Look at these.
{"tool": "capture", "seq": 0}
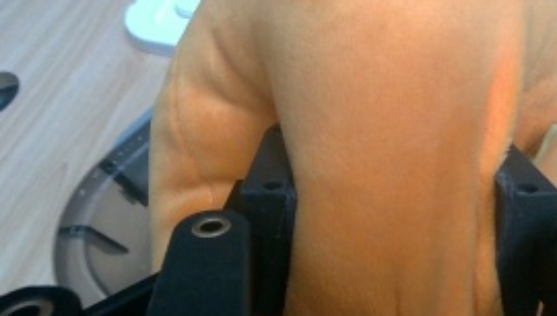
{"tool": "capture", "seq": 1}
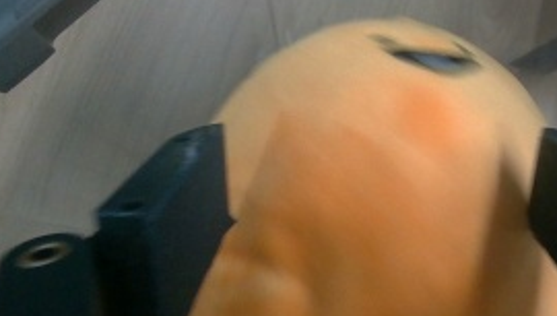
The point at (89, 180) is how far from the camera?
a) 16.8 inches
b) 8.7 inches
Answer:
b
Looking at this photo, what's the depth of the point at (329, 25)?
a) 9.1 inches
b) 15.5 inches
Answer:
a
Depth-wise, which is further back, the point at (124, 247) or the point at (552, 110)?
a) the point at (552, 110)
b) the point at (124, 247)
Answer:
a
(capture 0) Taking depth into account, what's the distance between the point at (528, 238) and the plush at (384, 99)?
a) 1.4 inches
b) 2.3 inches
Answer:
a
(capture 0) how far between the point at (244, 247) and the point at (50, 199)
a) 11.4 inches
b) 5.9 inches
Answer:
a
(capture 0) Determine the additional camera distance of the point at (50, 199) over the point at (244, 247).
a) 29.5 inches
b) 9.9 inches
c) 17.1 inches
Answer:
b
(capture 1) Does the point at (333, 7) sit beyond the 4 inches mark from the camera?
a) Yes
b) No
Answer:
a
